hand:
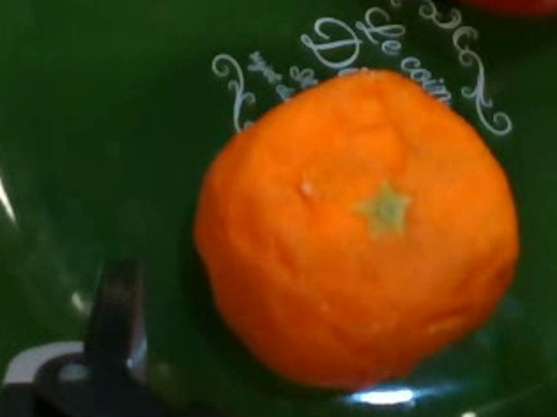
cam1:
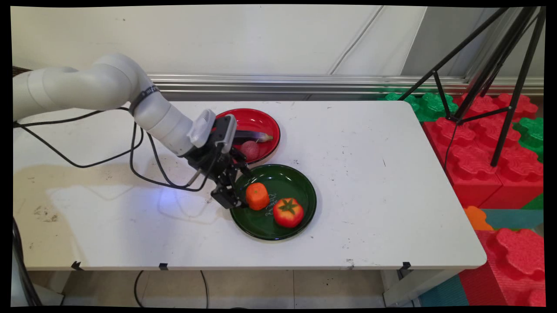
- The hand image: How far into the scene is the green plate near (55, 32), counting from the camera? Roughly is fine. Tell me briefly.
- 26 cm, roughly.
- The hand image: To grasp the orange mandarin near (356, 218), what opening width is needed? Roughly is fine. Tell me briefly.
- The orange mandarin near (356, 218): about 6 cm.
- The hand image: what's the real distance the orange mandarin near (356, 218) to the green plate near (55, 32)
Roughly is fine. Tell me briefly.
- They're about 10 cm apart.
